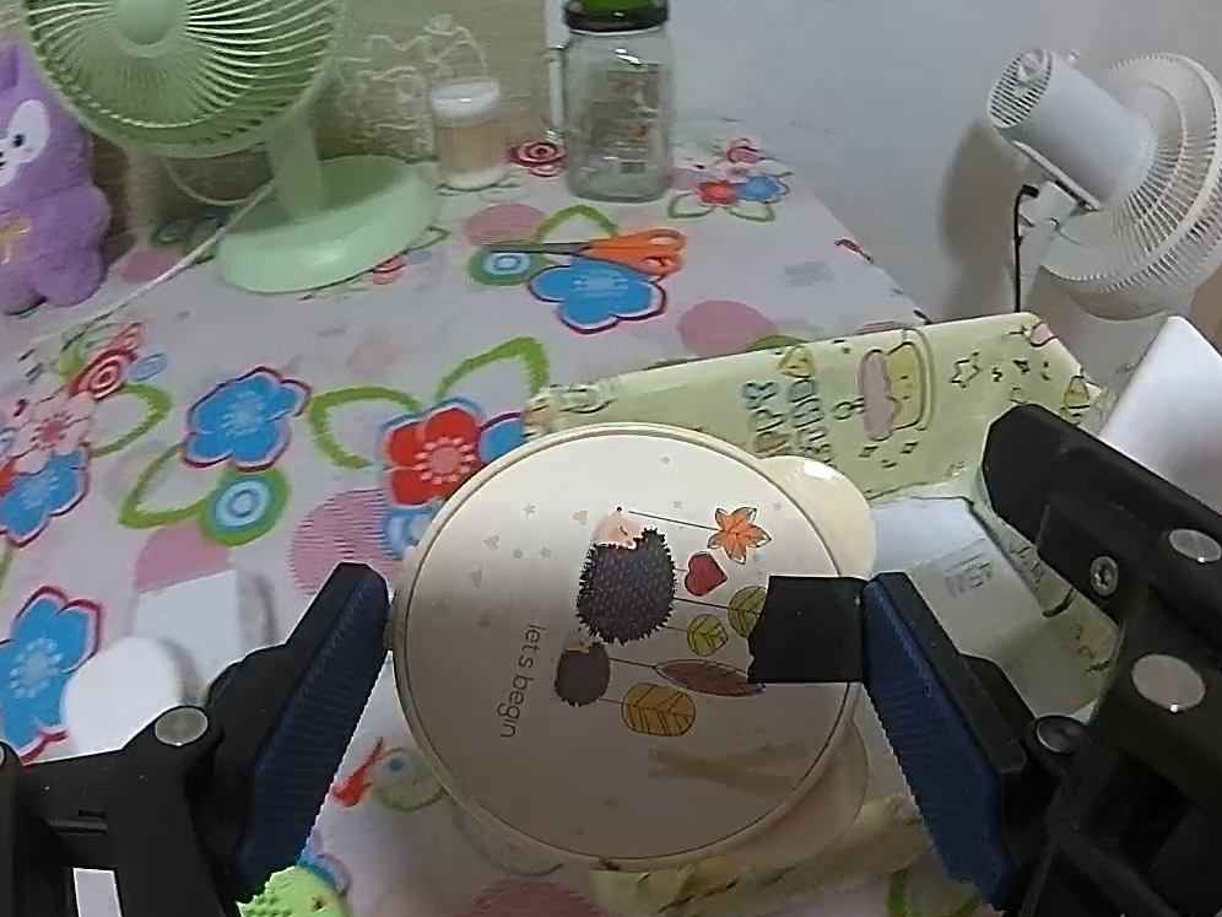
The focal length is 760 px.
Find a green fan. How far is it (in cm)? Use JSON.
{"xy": [205, 36], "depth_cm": 31.7}
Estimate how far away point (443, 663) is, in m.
0.107
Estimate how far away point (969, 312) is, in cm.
92.8
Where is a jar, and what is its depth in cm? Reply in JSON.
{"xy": [615, 108], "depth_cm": 48.6}
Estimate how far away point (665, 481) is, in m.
0.124
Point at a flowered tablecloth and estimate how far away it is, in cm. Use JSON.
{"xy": [314, 402], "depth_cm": 38.4}
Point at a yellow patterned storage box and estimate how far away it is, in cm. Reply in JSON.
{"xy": [866, 402], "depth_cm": 26.0}
